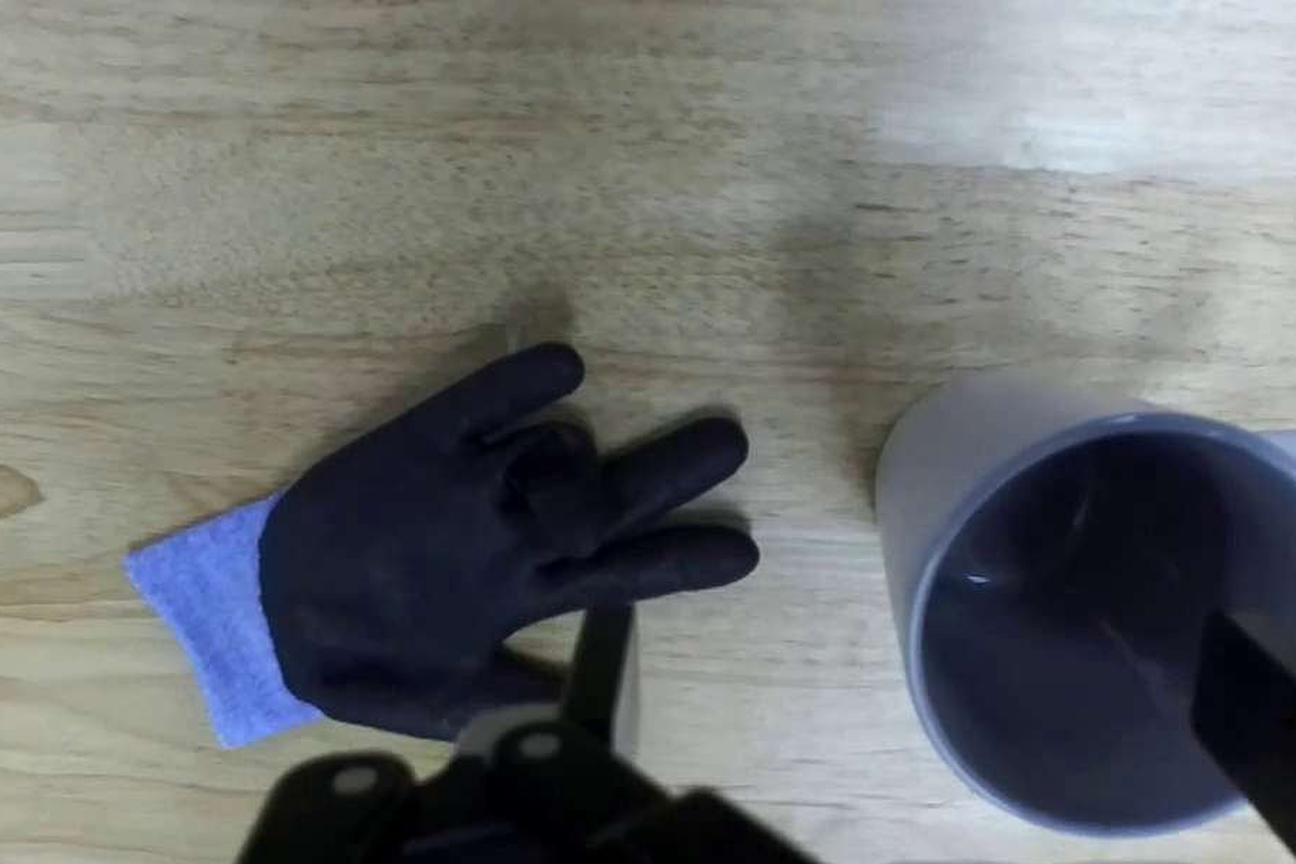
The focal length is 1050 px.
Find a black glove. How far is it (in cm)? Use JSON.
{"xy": [397, 585], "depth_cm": 31.4}
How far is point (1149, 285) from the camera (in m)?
0.300
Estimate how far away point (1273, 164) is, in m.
0.290
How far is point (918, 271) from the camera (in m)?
0.301
